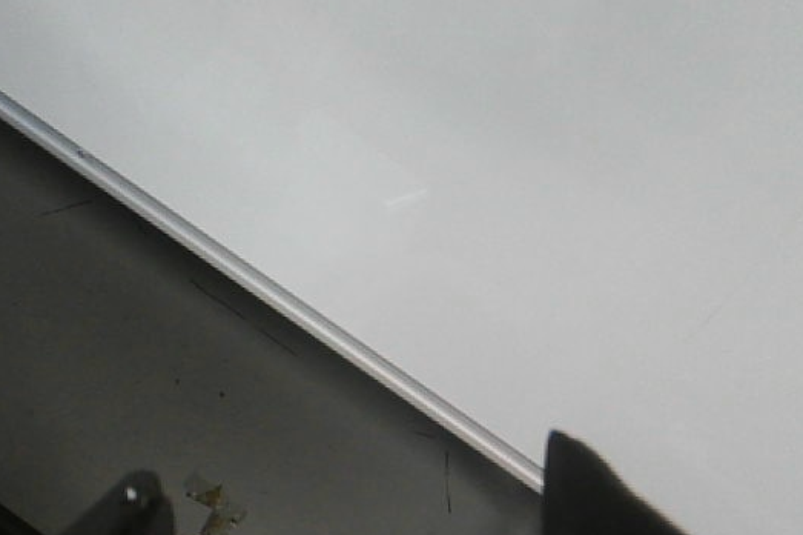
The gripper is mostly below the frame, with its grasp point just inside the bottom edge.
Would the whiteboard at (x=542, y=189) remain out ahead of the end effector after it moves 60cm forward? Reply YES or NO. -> NO
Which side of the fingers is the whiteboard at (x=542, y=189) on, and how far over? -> It's 9.2cm to the right.
